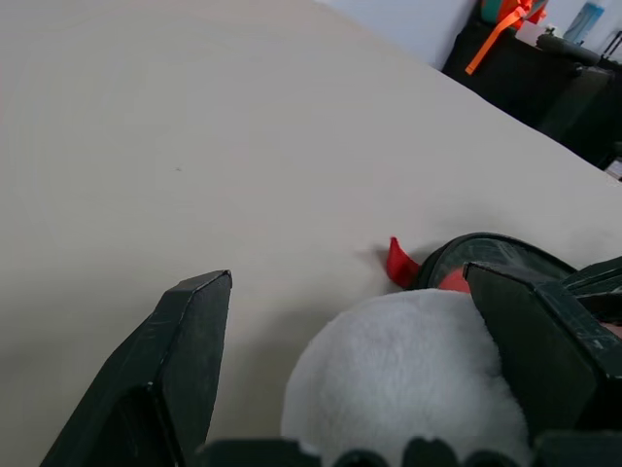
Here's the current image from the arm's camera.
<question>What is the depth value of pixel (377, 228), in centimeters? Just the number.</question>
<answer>23.7</answer>
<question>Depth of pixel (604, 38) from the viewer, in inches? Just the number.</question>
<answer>40.9</answer>
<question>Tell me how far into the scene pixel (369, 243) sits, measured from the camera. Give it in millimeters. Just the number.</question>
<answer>224</answer>
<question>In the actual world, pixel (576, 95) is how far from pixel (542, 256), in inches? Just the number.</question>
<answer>37.8</answer>
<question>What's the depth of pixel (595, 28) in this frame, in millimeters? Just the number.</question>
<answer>1042</answer>
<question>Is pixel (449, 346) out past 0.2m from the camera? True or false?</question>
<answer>False.</answer>
